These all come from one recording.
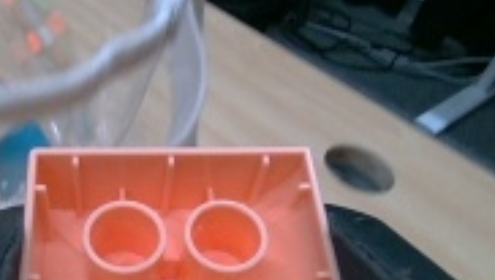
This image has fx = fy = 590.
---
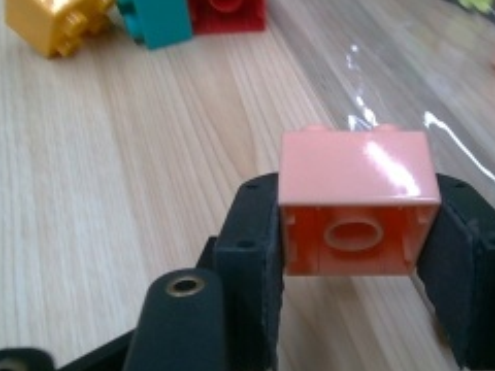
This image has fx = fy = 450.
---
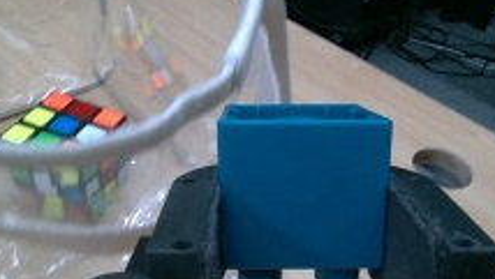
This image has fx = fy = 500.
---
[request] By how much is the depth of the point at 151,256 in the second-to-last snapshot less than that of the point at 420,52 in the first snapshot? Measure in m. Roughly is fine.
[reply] 2.03 m.
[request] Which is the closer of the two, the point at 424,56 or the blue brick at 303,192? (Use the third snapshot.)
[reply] The blue brick at 303,192.
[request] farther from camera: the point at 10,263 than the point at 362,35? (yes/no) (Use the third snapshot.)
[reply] No.
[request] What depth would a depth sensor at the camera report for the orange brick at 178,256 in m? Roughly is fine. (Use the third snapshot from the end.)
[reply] 0.09 m.
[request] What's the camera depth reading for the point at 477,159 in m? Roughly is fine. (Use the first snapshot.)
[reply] 1.77 m.
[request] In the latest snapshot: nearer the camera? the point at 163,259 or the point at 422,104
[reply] The point at 163,259.
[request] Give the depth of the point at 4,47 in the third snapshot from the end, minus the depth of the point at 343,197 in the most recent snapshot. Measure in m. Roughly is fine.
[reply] 0.32 m.
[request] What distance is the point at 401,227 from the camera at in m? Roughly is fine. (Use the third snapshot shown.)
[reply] 0.08 m.
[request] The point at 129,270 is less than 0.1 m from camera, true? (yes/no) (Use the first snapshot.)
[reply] Yes.
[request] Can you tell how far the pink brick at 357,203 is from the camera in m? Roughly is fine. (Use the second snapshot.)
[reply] 0.08 m.
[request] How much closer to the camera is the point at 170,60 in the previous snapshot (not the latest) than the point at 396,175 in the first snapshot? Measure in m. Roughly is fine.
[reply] 0.26 m.
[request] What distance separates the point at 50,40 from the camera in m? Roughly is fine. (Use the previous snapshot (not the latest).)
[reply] 0.17 m.
